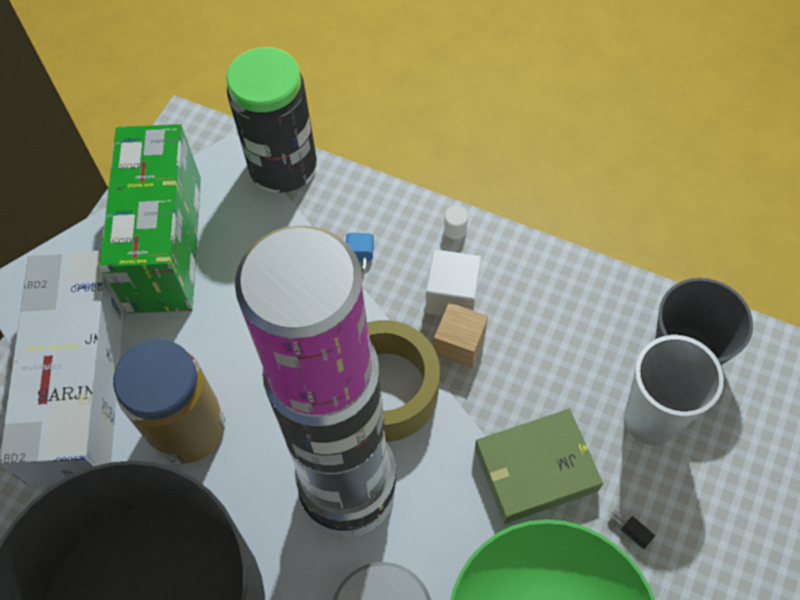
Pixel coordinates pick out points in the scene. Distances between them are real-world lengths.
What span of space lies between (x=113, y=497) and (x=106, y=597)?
8.7 centimetres

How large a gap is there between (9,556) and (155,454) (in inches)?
6.57

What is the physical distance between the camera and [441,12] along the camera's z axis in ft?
6.664

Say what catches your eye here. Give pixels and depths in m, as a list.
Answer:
- cup (706, 316): 0.897 m

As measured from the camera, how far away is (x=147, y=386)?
0.769m

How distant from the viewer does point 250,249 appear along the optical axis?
0.499 m

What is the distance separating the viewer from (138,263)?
85.8 centimetres

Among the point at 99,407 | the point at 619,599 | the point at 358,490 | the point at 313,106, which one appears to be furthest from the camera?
the point at 313,106

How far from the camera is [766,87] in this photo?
6.308 ft

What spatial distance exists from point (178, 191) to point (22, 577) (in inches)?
14.45

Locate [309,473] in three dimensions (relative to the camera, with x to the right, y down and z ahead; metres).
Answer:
(-0.067, 0.128, 0.698)

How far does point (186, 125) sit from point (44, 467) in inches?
16.29

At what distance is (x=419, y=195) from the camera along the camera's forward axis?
99.9 cm

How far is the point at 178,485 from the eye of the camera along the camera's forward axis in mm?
786

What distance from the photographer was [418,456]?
87.0 centimetres

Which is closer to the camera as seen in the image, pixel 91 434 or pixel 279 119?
pixel 91 434

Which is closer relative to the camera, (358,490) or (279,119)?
(358,490)

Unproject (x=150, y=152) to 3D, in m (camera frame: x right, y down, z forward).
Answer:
(-0.240, -0.142, 0.913)
